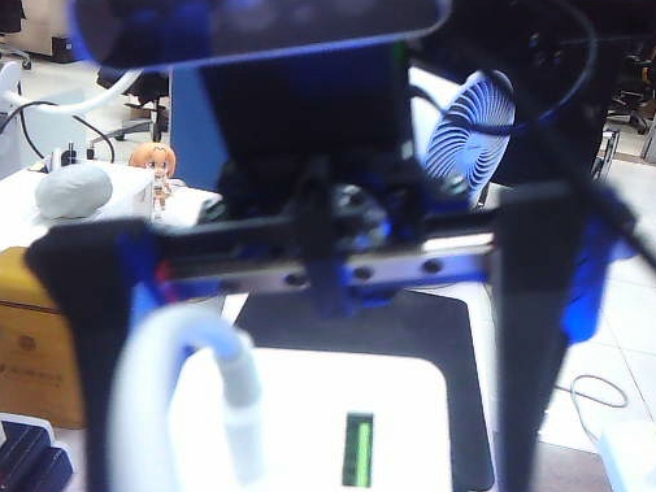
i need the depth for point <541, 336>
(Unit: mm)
I'd estimate 134 mm.
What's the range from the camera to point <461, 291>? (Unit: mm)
Around 781 mm.
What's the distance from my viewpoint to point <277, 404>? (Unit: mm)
Roughly 95 mm.
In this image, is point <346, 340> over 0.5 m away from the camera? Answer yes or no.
yes
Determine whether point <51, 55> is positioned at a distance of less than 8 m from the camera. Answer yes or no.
yes
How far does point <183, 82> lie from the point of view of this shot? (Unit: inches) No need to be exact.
Its depth is about 95 in.
